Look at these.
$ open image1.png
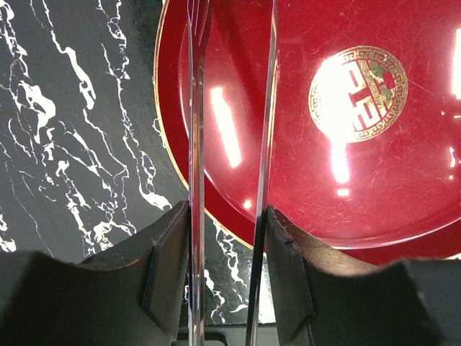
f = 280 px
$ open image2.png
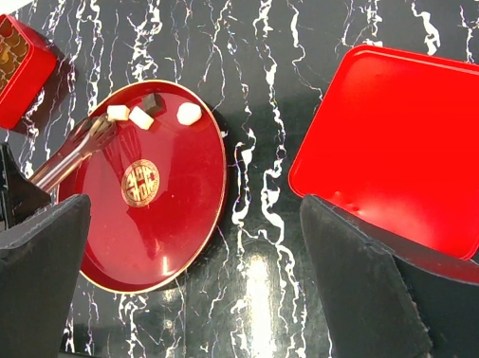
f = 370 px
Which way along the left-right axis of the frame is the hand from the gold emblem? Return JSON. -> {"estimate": "right"}
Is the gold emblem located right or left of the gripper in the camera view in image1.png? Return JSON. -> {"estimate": "right"}
